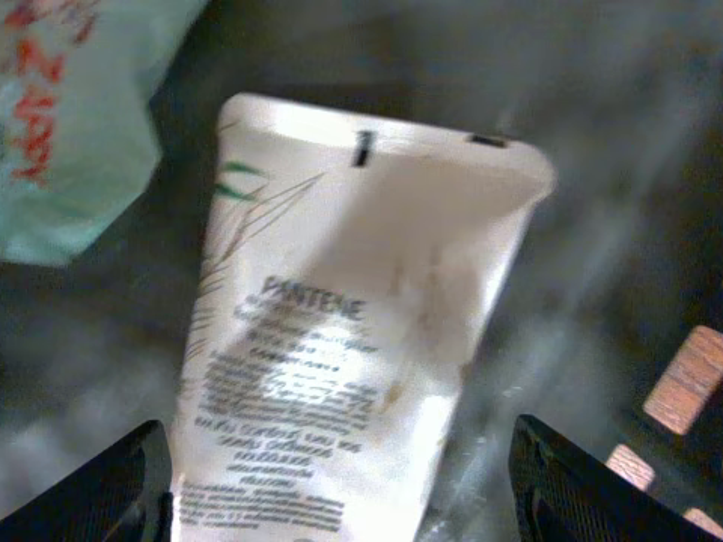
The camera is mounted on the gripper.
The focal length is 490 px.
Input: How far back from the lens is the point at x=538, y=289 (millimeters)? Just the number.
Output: 146
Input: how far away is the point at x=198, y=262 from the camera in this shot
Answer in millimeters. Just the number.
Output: 132
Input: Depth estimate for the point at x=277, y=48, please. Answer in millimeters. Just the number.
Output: 121
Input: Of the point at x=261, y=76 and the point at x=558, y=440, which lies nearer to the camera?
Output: point at x=558, y=440
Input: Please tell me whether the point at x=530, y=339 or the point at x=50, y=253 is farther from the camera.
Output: point at x=530, y=339
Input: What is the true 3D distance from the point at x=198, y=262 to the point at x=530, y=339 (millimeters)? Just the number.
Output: 100
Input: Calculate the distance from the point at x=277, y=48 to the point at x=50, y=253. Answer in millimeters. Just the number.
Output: 73
